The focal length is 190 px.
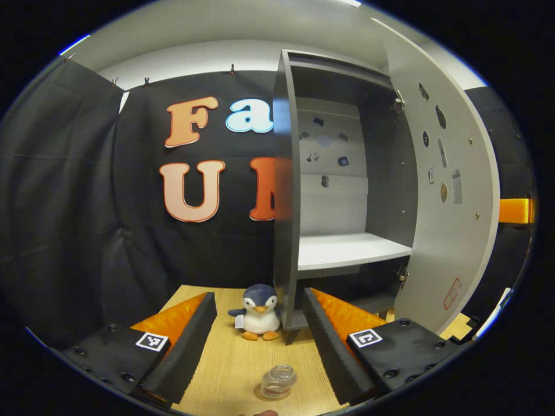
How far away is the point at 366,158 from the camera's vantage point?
0.671 meters

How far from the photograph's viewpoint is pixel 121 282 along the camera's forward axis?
23.40 inches

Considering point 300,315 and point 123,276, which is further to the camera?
point 123,276

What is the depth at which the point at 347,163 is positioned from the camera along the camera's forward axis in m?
0.672

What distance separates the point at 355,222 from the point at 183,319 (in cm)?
69.9

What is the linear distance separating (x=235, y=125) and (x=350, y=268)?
87.1cm

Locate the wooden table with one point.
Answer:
[233,358]

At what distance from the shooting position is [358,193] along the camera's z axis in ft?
2.217

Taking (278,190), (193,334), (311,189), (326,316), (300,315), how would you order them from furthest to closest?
(311,189), (278,190), (300,315), (326,316), (193,334)

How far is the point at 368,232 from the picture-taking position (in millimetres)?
668

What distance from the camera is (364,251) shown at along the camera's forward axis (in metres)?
0.439

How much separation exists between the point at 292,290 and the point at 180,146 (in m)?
0.810

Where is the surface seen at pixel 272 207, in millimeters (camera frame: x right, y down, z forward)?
(-20, -1, 794)

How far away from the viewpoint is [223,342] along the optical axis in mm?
427

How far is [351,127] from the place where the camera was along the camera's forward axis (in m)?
0.669

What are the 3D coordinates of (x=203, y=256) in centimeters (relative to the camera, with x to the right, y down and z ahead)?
(-33.9, 25.5, 79.2)

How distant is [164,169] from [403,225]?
97.2 centimetres

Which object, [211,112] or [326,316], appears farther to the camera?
[211,112]
